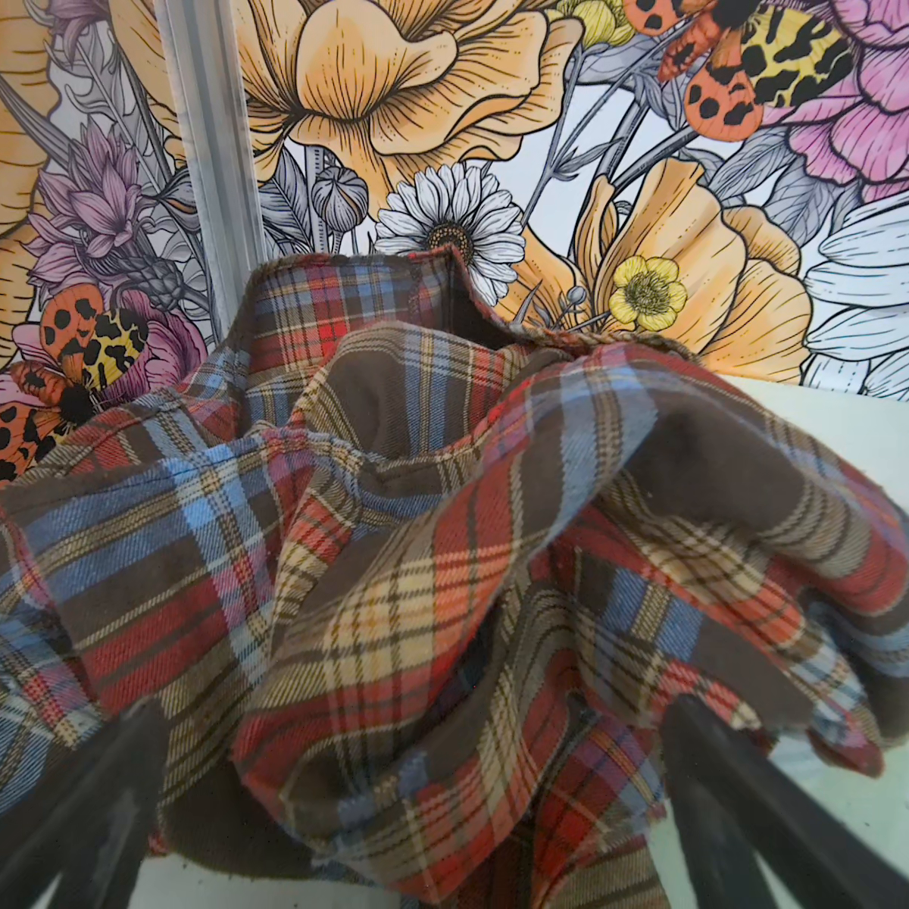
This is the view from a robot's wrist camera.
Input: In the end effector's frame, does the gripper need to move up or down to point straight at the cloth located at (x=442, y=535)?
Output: up
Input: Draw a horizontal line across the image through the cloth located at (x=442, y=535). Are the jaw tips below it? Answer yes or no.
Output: yes
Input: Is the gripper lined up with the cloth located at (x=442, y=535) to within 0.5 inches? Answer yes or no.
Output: no
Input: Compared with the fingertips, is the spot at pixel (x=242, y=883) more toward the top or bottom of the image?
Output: bottom
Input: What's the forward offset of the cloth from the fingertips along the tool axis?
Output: around 1.0 inches
